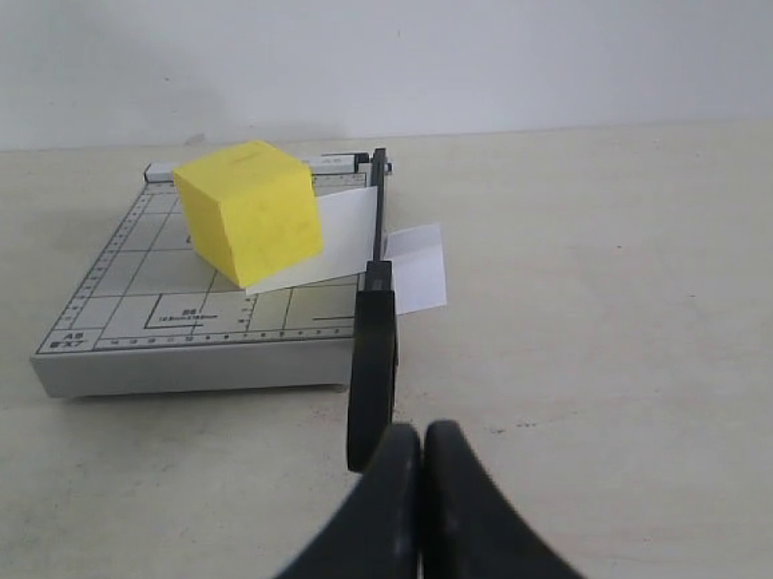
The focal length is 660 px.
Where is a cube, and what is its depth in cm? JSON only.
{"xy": [248, 194], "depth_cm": 37.5}
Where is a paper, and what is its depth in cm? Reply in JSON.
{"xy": [349, 213], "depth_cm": 47.0}
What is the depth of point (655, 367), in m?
0.386
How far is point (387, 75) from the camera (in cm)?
63.3
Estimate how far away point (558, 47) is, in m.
0.619
